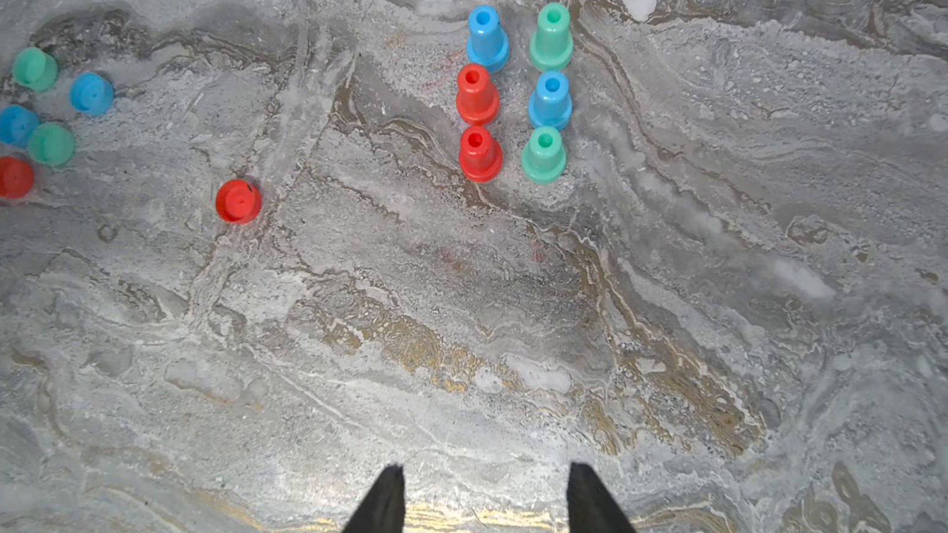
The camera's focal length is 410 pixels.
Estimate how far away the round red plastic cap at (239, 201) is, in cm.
26.7
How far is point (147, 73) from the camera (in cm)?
28.2
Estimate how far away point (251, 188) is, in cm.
25.9
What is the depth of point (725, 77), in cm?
24.5
